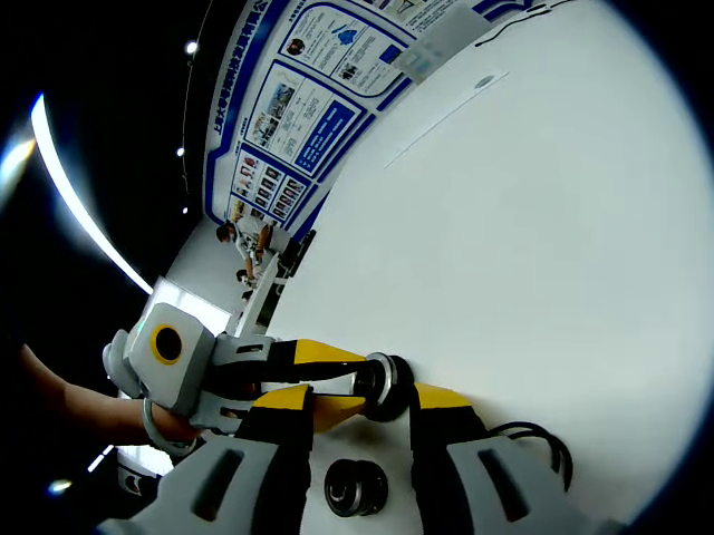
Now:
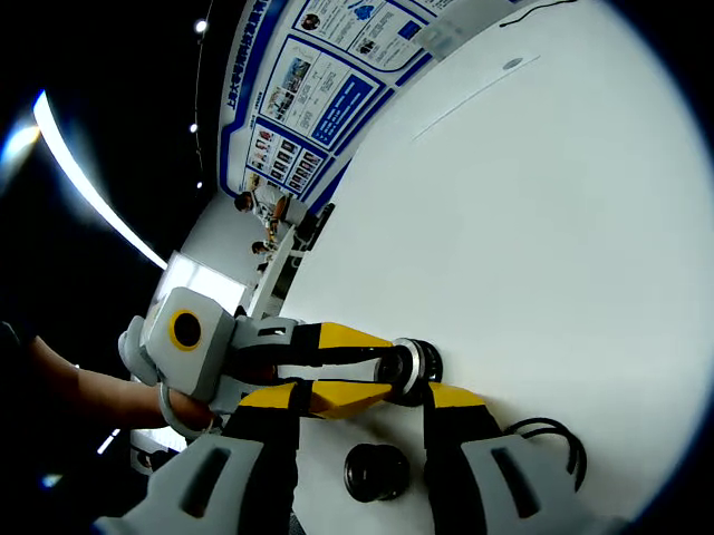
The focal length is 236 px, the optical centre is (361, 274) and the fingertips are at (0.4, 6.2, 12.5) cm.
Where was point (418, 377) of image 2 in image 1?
[391, 389]
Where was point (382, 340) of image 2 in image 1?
[355, 355]
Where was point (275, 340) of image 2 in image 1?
[252, 357]
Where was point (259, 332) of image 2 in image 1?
[238, 349]
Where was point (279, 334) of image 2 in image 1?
[256, 351]
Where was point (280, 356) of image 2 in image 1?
[258, 372]
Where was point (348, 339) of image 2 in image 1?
[323, 354]
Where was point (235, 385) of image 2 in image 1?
[215, 400]
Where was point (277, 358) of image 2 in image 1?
[255, 375]
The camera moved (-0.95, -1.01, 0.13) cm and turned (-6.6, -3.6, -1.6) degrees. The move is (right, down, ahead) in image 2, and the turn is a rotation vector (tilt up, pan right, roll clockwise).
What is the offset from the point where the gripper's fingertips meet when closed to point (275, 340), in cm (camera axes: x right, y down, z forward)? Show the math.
Same point in image 1: (252, 357)
Lens distortion: too large to triangulate
Estimated depth ≈ 15.2 cm
Right of the camera ≈ -6.0 cm
Down from the camera ≈ 4.6 cm
Offset = (right, down, depth) - fingertips = (-6.0, 4.6, 15.2) - (0.4, 6.2, 12.5) = (-6.4, -1.6, 2.7) cm
If I closed now, would that point be between the fingertips? no
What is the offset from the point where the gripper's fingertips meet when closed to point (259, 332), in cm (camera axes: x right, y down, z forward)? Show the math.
Same point in image 1: (238, 349)
Lens distortion: too large to triangulate
Estimated depth ≈ 16.0 cm
Right of the camera ≈ -7.6 cm
Down from the camera ≈ 4.3 cm
Offset = (right, down, depth) - fingertips = (-7.6, 4.3, 16.0) - (0.4, 6.2, 12.5) = (-8.0, -1.9, 3.5) cm
If I closed now, would that point be between the fingertips? no
